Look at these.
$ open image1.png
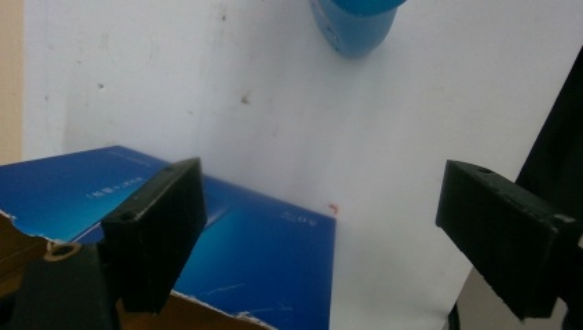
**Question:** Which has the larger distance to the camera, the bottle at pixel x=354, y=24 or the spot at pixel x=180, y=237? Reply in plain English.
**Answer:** Of the bottle at pixel x=354, y=24 and the spot at pixel x=180, y=237, the one sitting further away is the bottle at pixel x=354, y=24.

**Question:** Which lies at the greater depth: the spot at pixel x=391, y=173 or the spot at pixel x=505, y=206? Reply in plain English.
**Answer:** In this photo, of the spot at pixel x=391, y=173 and the spot at pixel x=505, y=206, the more distant one is the spot at pixel x=391, y=173.

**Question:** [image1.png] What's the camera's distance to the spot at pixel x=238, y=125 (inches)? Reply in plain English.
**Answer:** Looking through the camera, the spot at pixel x=238, y=125 is about 11 in away.

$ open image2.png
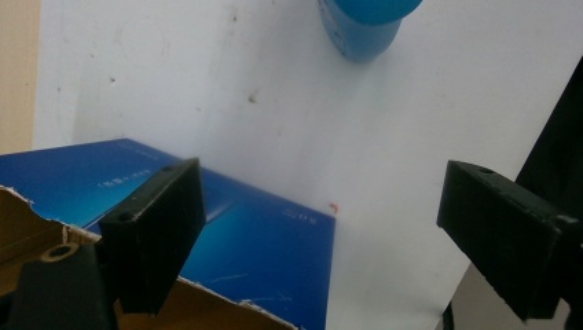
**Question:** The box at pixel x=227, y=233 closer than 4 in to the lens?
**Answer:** no

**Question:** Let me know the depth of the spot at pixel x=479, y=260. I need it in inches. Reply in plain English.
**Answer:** The camera sees the spot at pixel x=479, y=260 at a depth of 3 in.

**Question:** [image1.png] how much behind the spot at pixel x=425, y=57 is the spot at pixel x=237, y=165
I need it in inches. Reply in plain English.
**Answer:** Compared with the spot at pixel x=425, y=57, the spot at pixel x=237, y=165 is farther from the lens by 2 in.

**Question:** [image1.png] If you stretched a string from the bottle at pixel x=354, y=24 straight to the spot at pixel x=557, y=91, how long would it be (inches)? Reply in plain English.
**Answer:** The spot at pixel x=557, y=91 lies at a distance from the bottle at pixel x=354, y=24 of about 8 in.

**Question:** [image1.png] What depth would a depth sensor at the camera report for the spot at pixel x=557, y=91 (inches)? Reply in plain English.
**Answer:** Along the camera's viewing axis, the spot at pixel x=557, y=91 is 9 in out.

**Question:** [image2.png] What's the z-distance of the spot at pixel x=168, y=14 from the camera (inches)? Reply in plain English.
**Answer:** The z-distance from the camera to the spot at pixel x=168, y=14 is 11 in.

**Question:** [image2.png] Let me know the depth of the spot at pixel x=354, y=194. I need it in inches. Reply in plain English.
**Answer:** The distance between the camera and the spot at pixel x=354, y=194 comes out to 12 in.

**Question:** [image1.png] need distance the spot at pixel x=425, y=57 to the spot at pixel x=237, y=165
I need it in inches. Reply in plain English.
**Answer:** The spot at pixel x=425, y=57 and the spot at pixel x=237, y=165 sit about 8 in from each other.

